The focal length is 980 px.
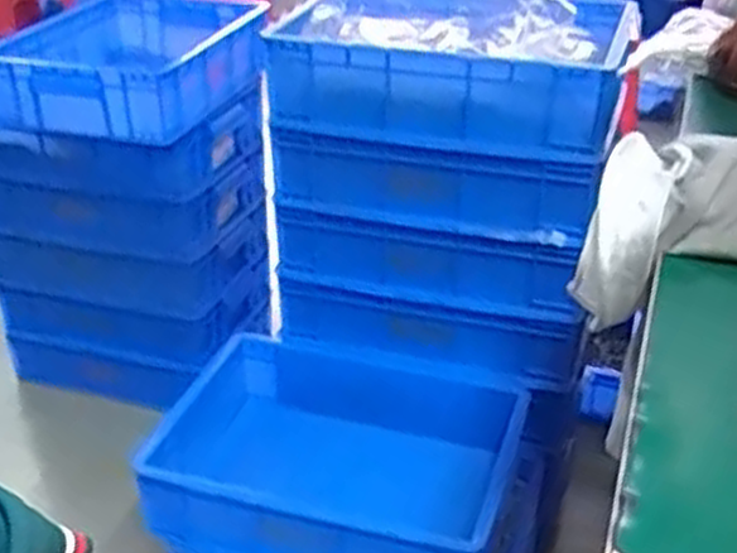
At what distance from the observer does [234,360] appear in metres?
1.290

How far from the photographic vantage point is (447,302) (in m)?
1.217

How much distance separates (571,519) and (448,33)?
722mm

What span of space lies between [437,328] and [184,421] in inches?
13.19

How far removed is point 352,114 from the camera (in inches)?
44.69

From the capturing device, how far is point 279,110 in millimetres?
1160

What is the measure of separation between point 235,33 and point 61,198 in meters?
0.366

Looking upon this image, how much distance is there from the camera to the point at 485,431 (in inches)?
49.19

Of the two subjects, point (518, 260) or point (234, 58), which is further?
point (234, 58)

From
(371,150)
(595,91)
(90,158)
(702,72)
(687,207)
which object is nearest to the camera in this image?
(687,207)

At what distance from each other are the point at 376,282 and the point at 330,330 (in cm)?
9.9

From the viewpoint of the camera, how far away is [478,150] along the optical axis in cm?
112.4

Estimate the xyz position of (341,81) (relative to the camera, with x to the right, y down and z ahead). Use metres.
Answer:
(-0.031, -0.220, 1.121)

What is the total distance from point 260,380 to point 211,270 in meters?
0.323

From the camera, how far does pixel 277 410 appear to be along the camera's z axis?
4.312ft

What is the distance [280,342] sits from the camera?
1.300 meters

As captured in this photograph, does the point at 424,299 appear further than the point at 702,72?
Yes

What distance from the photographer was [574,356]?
1188 mm

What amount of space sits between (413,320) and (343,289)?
9.8cm

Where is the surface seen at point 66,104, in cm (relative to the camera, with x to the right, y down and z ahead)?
(-41.4, -23.5, 135.4)

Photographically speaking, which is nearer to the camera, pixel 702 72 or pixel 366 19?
pixel 702 72

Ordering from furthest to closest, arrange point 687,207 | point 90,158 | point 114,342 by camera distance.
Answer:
point 114,342, point 90,158, point 687,207

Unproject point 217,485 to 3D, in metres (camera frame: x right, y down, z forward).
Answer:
(-0.164, 0.228, 1.055)
